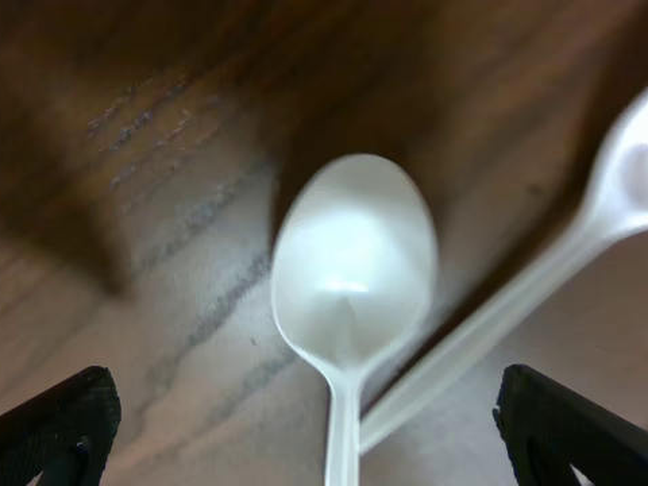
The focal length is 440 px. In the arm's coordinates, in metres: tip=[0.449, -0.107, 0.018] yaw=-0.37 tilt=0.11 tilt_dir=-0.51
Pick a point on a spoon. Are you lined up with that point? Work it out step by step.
Spoon: pixel (353, 274)
Going straight down, the gripper lands at: (290, 340)
Error right in the image ≈ 0.016 m
Error up in the image ≈ 0.017 m
Image right, in the arm's axes = (cos(yaw), sin(yaw)) = (cos(-0.37), sin(-0.37)) = (0.932, -0.362)
Image up, in the arm's axes = (-sin(yaw), cos(yaw)) = (0.362, 0.932)
Move = error right * image right + error up * image up = 0.016 * (0.932, -0.362) + 0.017 * (0.362, 0.932) = (0.021, 0.010) m
Target = tip + move = (0.449, -0.107) + (0.021, 0.010) = (0.470, -0.097) m
Distance to move = sqrt(0.021^2 + 0.010^2) = 0.023 m
Lined up (within 0.02 m)? 0.023 >= 0.02, so no
